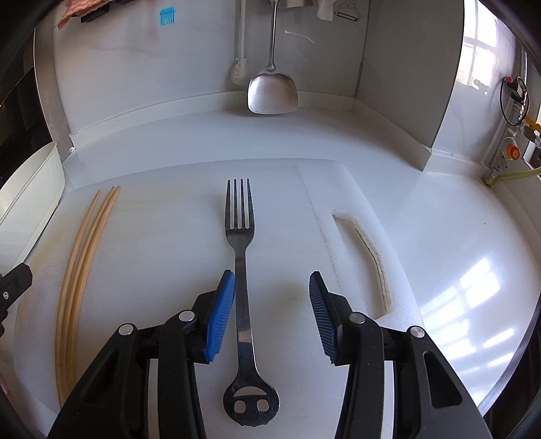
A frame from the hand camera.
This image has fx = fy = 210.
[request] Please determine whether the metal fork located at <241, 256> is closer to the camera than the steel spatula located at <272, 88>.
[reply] Yes
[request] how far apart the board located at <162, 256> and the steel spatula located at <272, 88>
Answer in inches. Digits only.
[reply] 13.3
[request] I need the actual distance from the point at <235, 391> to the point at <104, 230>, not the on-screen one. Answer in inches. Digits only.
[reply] 7.0
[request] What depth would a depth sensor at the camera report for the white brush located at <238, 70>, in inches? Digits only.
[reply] 12.9
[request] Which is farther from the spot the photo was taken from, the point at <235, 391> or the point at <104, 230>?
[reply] point at <104, 230>
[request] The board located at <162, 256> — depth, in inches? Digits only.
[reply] 5.5
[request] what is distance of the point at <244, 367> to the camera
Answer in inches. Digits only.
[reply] 3.6
